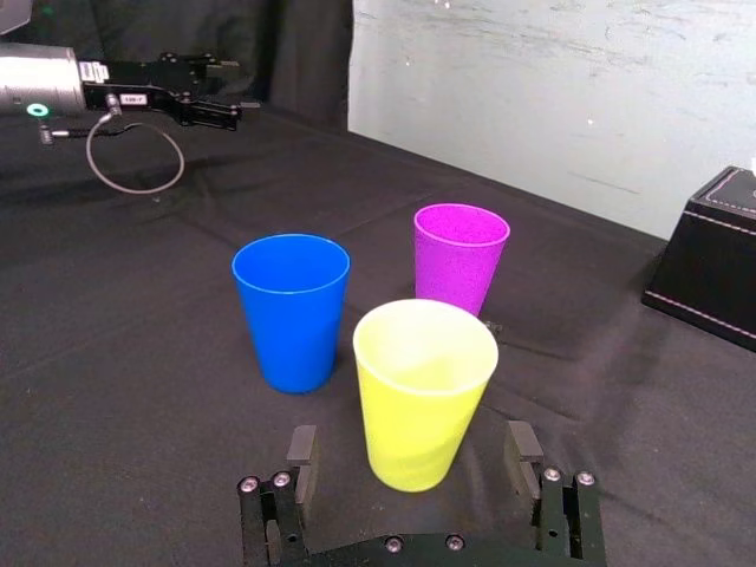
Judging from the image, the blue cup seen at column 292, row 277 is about 3.7 inches long.
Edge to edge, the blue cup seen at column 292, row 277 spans 2.2 inches.
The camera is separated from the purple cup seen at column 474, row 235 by 13.4 inches.
